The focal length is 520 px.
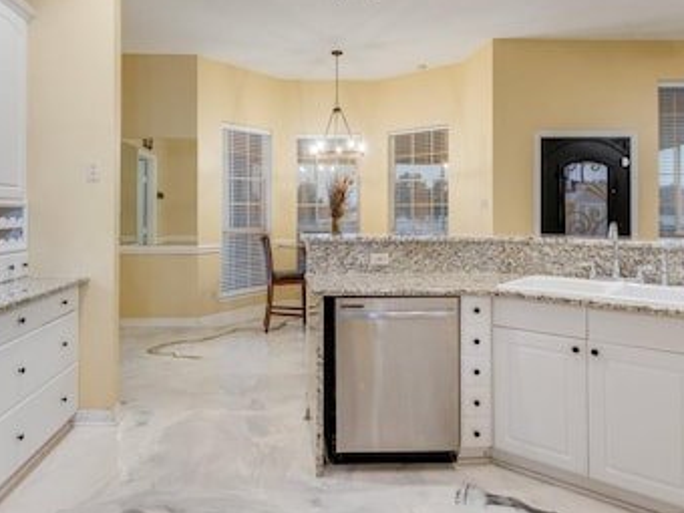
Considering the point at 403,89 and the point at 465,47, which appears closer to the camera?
the point at 465,47

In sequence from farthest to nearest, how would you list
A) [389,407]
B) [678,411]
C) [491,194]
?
[491,194]
[389,407]
[678,411]

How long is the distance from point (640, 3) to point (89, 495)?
17.3 feet

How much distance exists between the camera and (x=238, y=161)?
6145mm

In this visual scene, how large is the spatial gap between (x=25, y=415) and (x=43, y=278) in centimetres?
84

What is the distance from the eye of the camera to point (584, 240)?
10.0ft

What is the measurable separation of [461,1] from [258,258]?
3.69 metres

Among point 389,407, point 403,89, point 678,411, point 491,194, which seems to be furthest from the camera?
point 403,89

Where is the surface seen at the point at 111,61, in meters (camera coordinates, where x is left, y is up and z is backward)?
(1.37, 1.16, -2.90)

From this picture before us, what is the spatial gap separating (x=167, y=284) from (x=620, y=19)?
203 inches

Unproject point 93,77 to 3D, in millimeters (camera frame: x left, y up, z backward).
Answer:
(1475, 1064, -2894)

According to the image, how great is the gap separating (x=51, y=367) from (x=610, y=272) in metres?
3.00

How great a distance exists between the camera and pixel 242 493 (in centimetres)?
247

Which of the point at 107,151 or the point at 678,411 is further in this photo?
the point at 107,151

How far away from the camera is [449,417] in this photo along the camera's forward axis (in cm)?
276

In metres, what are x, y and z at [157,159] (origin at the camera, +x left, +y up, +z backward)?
(2.05, 1.08, -5.54)

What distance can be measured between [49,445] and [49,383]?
1.20ft

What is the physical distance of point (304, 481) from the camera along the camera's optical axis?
2.60 m

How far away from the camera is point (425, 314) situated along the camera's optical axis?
8.79ft

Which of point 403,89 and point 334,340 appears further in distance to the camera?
point 403,89

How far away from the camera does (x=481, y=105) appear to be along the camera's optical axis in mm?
5638

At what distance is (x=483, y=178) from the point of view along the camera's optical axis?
5.63 m

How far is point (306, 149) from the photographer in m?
6.75
